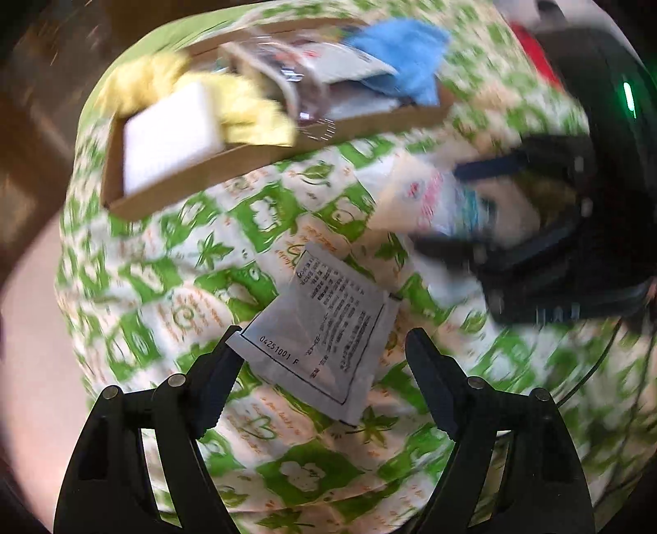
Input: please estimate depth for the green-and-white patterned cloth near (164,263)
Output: 14.4 centimeters
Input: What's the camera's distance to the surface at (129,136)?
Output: 13.9 centimeters
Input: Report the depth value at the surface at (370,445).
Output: 11.8 centimeters
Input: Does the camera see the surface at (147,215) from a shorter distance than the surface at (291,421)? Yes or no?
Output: No
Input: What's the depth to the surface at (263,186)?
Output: 15.9 centimeters
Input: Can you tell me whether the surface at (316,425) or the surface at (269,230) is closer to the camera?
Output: The surface at (316,425)
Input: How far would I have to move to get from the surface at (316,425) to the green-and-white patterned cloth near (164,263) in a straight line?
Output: 13.8 centimeters
